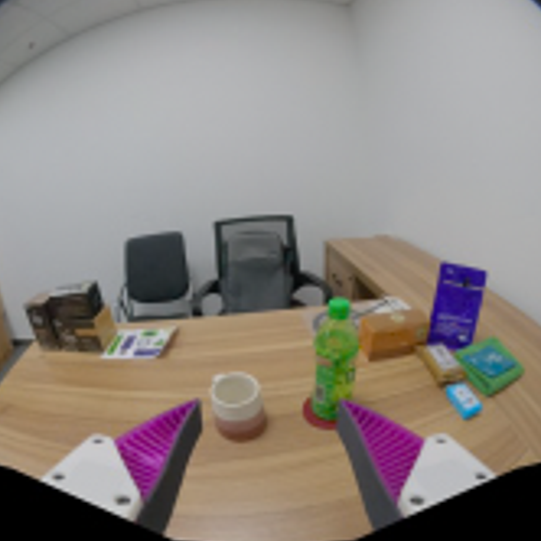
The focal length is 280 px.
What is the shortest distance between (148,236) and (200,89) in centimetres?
96.2

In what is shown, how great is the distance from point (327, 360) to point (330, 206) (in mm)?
1568

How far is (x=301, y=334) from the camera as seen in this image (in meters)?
0.665

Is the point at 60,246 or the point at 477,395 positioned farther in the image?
the point at 60,246

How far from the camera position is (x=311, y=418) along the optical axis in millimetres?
409

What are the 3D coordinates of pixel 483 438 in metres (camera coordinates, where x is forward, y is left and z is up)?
(0.296, -0.355, -0.264)

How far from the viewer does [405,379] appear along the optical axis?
1.560 feet

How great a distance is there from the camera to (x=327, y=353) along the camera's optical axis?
1.217 ft

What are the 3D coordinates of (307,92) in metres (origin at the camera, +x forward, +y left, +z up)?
(1.549, -0.241, 1.141)

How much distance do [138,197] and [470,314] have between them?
1.773 metres

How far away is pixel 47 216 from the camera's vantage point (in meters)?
1.518

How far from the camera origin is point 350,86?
155.8 centimetres

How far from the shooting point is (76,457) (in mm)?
62

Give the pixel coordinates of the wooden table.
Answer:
(96, 402)

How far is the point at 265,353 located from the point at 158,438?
0.519 m

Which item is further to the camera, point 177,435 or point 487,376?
point 487,376

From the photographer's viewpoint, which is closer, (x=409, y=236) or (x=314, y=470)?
(x=314, y=470)

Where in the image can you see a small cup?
[236,405]

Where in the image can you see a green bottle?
(334,360)

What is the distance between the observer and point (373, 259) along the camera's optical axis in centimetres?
119.7
